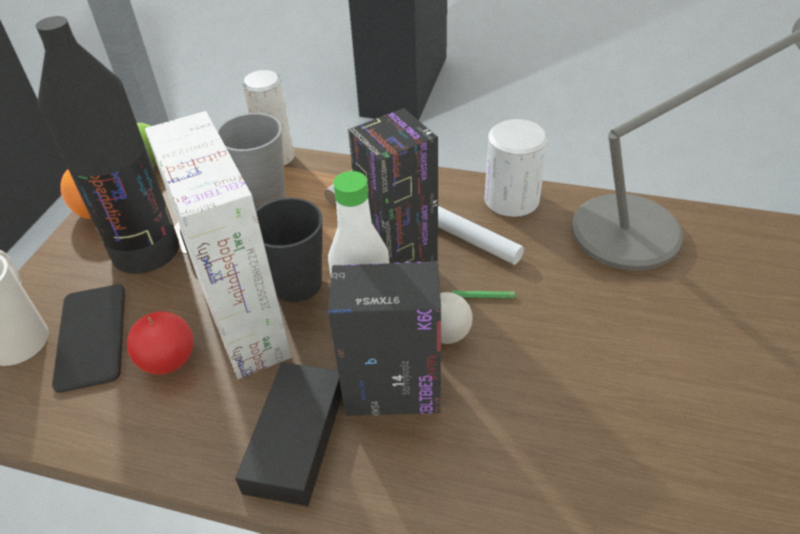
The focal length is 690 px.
Which one is less deep in the scene, the box at pixel x=400, y=183 or the cup at pixel x=259, y=160? the box
What distance separates pixel x=438, y=110 from the camera? No need to be exact. Maybe 103 inches.
Please tell me the depth of pixel x=692, y=465 as seen from the camera. No need to be exact. Somewhere near 26 inches.
camera distance: pixel x=254, y=211 less than the pencil at pixel x=485, y=294? True or false? True
Guess how far pixel x=595, y=478 is from the lens. No need to be exact. Roughly 26 inches from the viewpoint.
